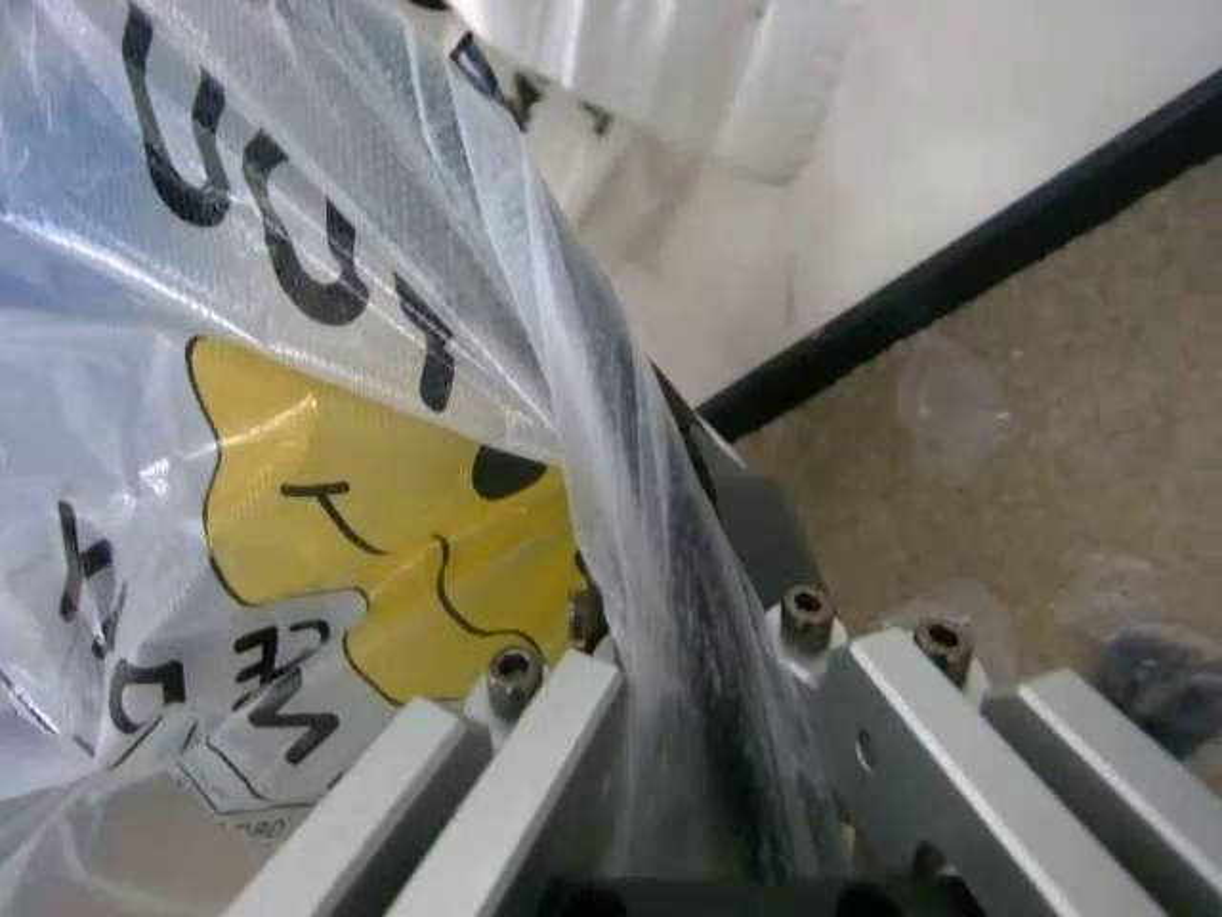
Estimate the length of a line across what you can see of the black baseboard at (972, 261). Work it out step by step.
Physical size ~ 4.2 cm
Edge pixels: (958, 238), (989, 287)
Size in the image = sqrt((989 - 958)**2 + (287 - 238)**2) = 58 px
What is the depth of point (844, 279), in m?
0.48
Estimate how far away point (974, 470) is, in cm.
44.6
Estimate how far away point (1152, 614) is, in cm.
35.9
